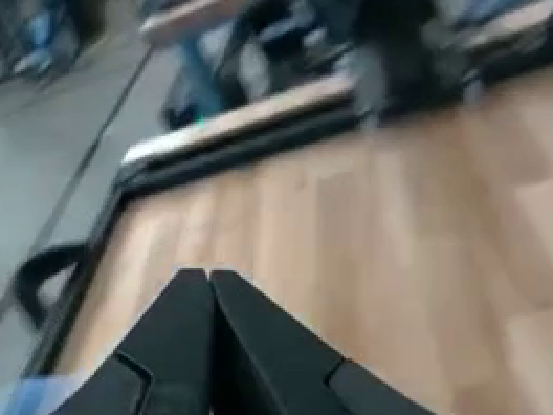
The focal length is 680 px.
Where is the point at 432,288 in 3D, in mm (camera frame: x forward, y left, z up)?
(520, -110, -58)

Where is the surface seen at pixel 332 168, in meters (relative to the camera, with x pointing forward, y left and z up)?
(0.731, -0.055, 0.041)

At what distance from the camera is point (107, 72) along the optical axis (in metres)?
5.194

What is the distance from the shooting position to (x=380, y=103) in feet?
2.498

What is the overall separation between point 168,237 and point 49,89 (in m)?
5.086

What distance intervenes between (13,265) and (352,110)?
2539 mm

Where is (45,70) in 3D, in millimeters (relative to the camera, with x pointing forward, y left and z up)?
(5804, 2069, 1233)

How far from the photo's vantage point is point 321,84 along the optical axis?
914mm

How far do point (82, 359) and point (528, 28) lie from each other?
22.96 inches

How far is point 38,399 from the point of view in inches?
17.37

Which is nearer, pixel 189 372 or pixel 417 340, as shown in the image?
pixel 189 372

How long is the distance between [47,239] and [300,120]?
2502 mm

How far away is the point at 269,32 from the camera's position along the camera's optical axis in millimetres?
601

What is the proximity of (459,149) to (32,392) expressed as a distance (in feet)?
1.451

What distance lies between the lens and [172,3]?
1.883m

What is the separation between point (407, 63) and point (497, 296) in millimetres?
329

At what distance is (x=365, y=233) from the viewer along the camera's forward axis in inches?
23.90

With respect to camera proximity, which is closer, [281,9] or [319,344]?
[319,344]

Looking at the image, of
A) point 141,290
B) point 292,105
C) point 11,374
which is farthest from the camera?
point 11,374

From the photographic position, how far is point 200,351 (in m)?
0.076

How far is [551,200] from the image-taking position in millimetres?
558

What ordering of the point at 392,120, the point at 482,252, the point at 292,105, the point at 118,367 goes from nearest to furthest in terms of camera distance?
the point at 118,367, the point at 482,252, the point at 392,120, the point at 292,105

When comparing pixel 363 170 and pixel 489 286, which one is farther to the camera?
pixel 363 170
